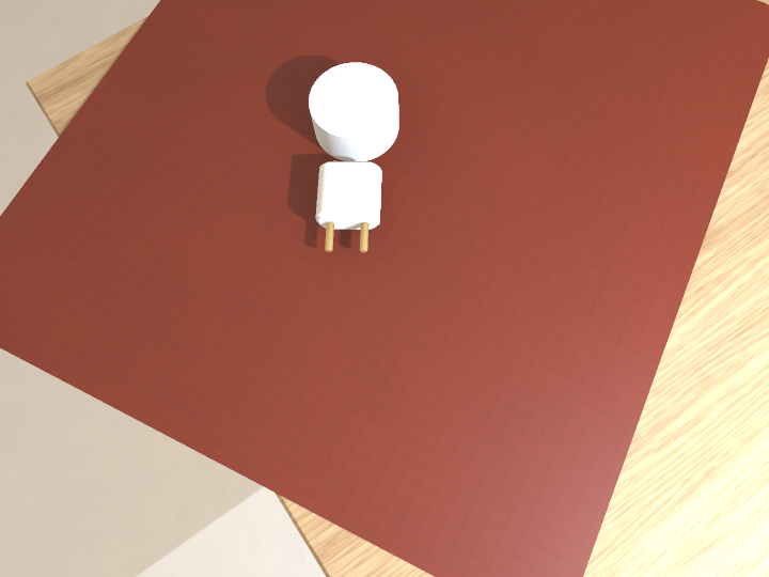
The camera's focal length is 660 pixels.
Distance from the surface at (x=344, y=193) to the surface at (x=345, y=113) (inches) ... 1.9
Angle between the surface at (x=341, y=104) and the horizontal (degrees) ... 0
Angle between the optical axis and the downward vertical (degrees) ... 20
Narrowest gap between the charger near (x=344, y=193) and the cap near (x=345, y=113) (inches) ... 0.4
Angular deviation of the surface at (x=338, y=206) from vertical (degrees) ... 88
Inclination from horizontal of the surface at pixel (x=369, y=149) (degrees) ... 90
